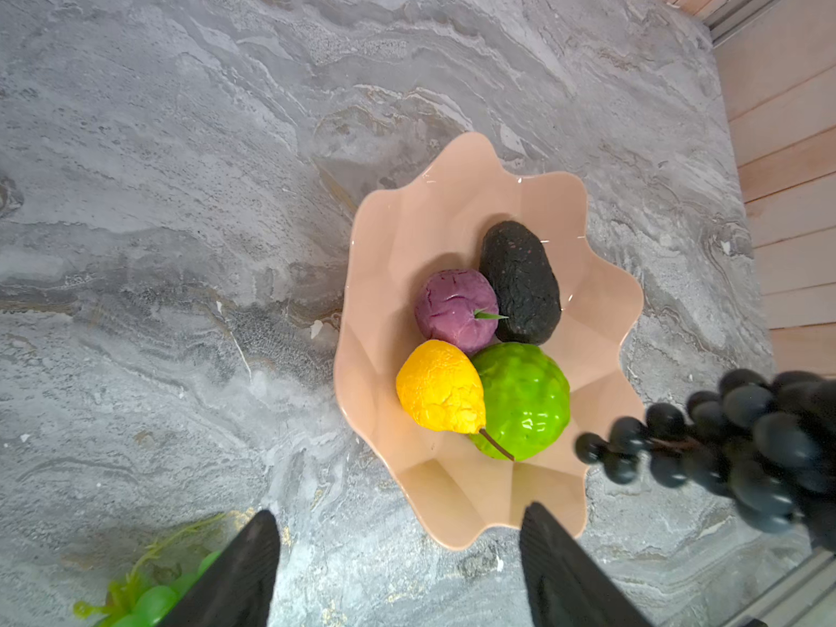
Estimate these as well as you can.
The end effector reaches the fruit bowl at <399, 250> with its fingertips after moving 0.3 centimeters to the right, 1.6 centimeters up and 18.3 centimeters forward.
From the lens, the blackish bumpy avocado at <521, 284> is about 25.4 centimeters away.
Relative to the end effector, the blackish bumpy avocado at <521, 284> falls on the right.
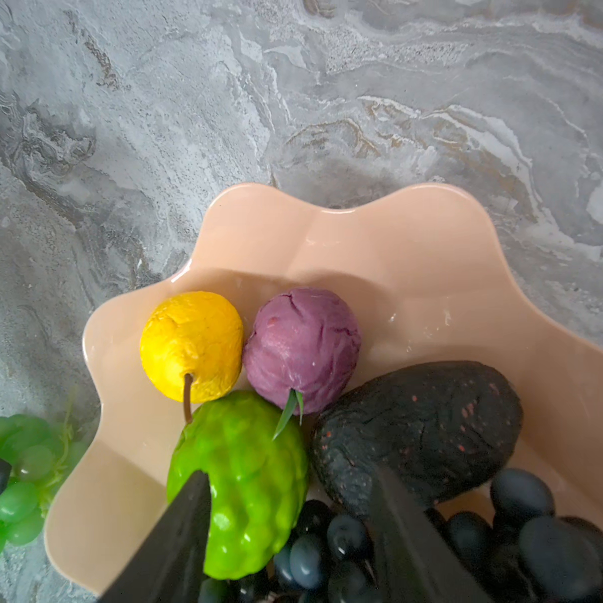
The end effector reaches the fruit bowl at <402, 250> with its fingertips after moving 5.4 centimeters to the right, 3.5 centimeters up and 8.5 centimeters forward.
